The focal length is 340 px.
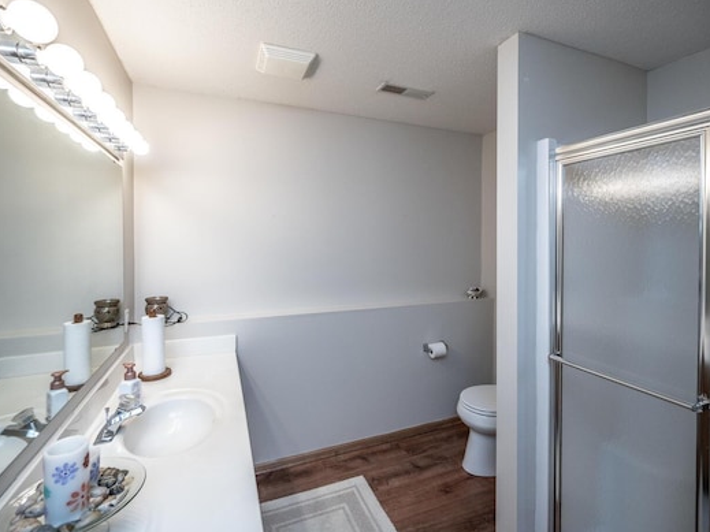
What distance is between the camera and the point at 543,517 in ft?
4.73

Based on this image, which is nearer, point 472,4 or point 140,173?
point 472,4

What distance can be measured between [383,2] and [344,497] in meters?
2.40

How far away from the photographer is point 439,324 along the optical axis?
2.58 m

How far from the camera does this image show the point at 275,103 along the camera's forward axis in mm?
2205

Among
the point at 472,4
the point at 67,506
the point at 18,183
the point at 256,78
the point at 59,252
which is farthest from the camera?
the point at 256,78

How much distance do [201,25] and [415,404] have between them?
2.56 m

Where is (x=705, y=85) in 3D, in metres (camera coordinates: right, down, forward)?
(1.67, -0.86, 1.57)

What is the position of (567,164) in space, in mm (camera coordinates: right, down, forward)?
(883, -420, 1383)

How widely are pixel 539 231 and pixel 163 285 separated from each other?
202cm

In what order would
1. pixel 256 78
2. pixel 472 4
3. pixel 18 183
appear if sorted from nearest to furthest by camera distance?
1. pixel 18 183
2. pixel 472 4
3. pixel 256 78

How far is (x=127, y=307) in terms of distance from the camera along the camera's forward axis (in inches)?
71.1

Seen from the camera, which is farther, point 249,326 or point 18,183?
point 249,326

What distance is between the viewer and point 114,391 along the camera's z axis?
1431 millimetres

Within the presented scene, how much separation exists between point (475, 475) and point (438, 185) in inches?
80.6

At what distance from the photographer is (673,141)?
1.06 meters

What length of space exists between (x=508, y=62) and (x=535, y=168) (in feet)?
1.61

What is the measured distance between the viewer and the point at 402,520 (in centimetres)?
176

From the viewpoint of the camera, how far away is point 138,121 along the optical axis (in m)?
1.96

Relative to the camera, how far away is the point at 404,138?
2.58 metres

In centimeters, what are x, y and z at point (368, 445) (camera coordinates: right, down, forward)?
(10, 127, 239)

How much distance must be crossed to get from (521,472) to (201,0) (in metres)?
2.29
